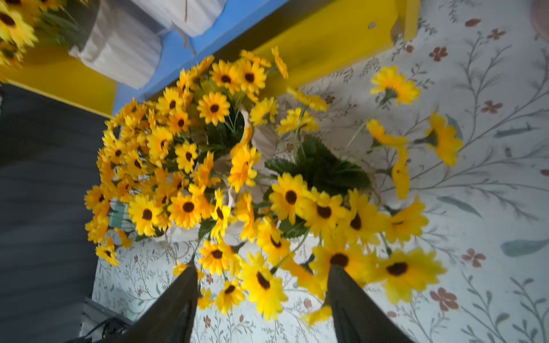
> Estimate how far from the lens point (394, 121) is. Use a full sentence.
In camera coordinates, point (394, 121) has a depth of 24.1 centimeters.
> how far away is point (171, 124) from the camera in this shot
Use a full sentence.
The range from the camera to point (171, 124) is 23.6 centimeters.
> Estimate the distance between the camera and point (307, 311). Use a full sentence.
The photo places point (307, 311) at a depth of 25.4 centimeters.
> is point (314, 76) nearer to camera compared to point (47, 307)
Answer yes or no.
Yes
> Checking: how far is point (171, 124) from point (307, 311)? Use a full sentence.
The direct distance between point (171, 124) and point (307, 311) works out to 28.4 centimeters.
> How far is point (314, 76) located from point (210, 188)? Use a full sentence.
Measured in 3D, the distance from point (314, 76) to point (210, 188) is 23.4 centimeters.
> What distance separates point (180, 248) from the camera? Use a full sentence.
The depth of point (180, 248) is 41.7 centimeters.
